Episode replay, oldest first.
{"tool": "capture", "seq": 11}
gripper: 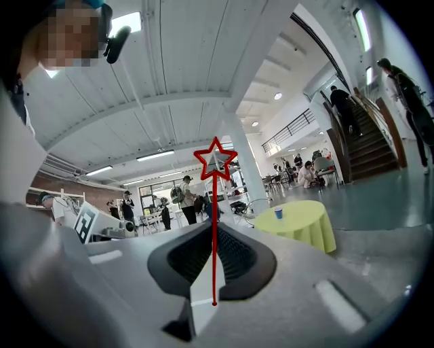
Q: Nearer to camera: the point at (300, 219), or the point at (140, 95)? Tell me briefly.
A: The nearer one is the point at (300, 219).
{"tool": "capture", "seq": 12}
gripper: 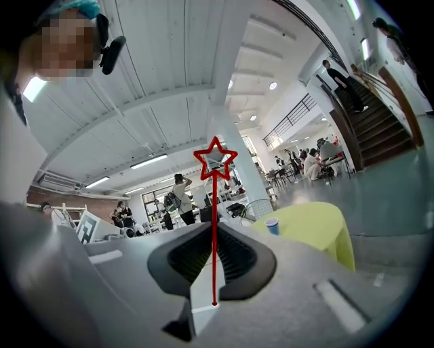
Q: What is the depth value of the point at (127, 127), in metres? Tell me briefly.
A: 1.6 m or so.
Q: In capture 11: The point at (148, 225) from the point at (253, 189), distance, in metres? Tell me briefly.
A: Around 4.0 m, point to point.
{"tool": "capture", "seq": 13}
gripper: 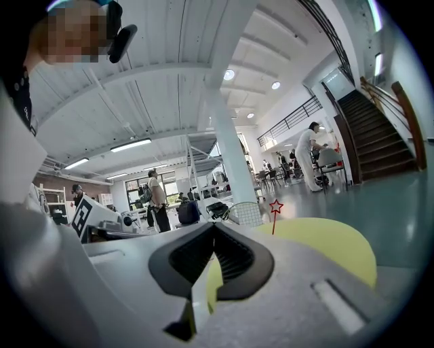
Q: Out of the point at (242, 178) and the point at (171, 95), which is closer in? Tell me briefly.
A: The point at (242, 178), I think.
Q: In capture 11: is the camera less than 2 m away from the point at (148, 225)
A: Nope
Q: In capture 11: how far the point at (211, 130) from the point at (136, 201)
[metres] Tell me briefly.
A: approx 5.7 m
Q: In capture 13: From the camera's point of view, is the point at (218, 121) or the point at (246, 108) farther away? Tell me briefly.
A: The point at (246, 108) is further.
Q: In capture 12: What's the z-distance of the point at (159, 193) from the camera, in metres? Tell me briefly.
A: Roughly 4.8 m from the viewpoint.
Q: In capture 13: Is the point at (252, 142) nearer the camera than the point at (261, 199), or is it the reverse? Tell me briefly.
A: The point at (261, 199) is the nearer one.
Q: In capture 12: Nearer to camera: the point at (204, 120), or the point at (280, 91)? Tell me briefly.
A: the point at (204, 120)
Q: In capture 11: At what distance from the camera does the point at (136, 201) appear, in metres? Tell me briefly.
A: I'd say 4.9 m.
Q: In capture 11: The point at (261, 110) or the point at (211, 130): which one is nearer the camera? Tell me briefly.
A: Going with the point at (211, 130).
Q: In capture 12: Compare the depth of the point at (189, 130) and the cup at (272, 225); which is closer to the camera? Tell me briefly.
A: The cup at (272, 225) is closer to the camera.
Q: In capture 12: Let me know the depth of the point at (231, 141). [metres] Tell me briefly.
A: About 1.7 m from the camera.
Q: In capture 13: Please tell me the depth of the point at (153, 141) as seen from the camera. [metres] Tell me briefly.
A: It's about 2.7 m away.
